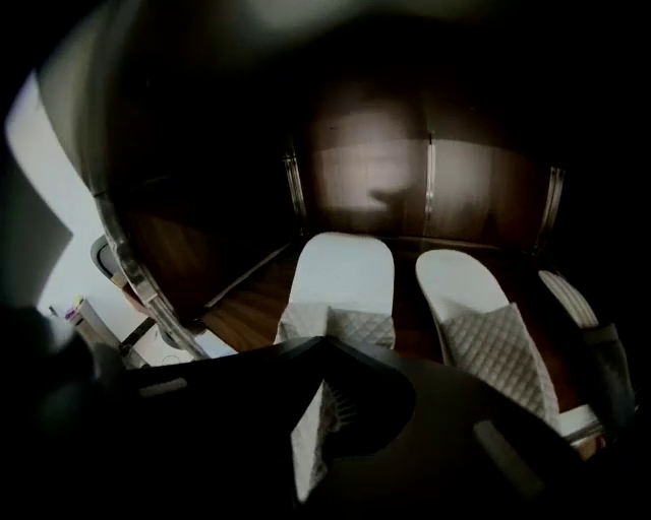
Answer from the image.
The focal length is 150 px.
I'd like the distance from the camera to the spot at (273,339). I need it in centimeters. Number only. 17.8
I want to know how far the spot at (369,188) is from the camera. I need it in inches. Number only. 14.4
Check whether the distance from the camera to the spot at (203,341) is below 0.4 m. yes
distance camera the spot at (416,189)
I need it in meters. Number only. 0.318
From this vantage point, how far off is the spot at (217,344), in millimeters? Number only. 171
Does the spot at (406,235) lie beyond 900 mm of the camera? no
